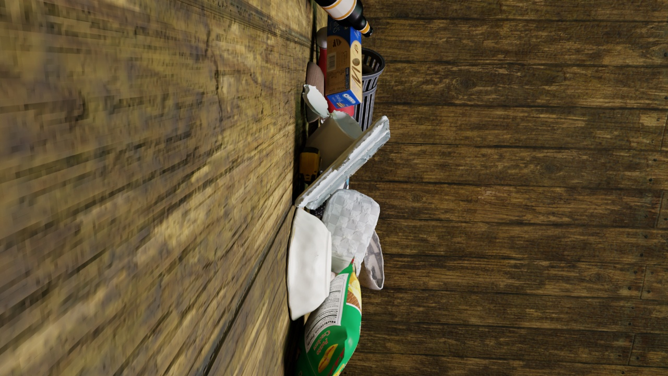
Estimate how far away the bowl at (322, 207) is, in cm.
103.7
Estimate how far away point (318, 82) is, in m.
0.918
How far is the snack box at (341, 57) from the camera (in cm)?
96.9
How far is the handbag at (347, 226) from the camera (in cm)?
97.1
